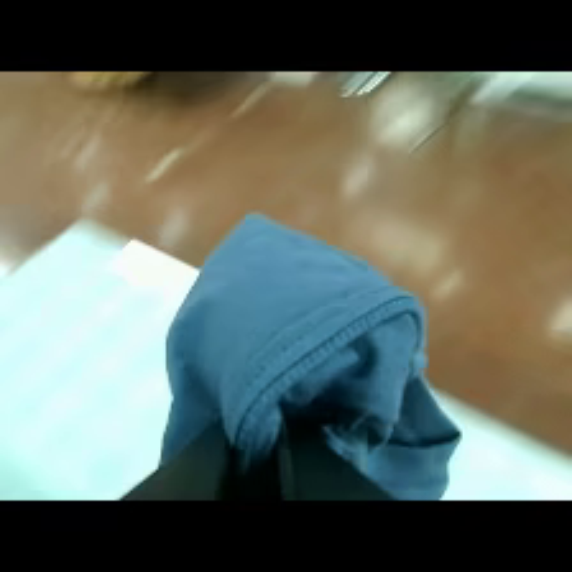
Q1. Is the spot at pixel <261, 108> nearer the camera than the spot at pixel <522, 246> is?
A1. No

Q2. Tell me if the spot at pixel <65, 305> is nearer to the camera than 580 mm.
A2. No

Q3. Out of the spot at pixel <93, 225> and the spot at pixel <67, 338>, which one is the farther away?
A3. The spot at pixel <93, 225>

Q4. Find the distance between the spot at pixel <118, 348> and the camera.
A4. 760 mm

